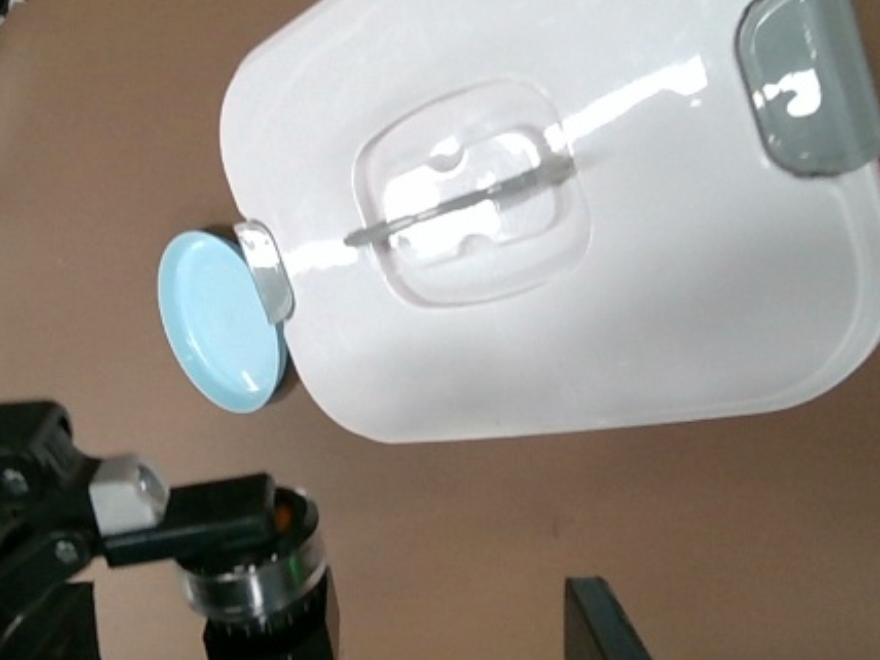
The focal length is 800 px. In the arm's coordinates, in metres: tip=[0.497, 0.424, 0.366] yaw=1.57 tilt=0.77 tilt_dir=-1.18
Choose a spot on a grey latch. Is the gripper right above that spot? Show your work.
Grey latch: pixel (800, 44)
Spot straight below the gripper: (714, 301)
Error right in the image ~ 0.016 m
Error up in the image ~ 0.098 m
Image right, in the arm's axes = (cos(yaw), sin(yaw)) = (cos(1.57), sin(1.57)) = (0.001, 1.000)
Image up, in the arm's axes = (-sin(yaw), cos(yaw)) = (-1.000, 0.001)
Move = error right * image right + error up * image up = 0.016 * (0.001, 1.000) + 0.098 * (-1.000, 0.001) = (-0.098, 0.016) m
New position = tip + move = (0.497, 0.424) + (-0.098, 0.016) = (0.399, 0.440) m
Distance to move = sqrt((-0.098)**2 + 0.016**2) = 0.099 m
Lined up (within 0.02 m)? 0.099 >= 0.02, so no
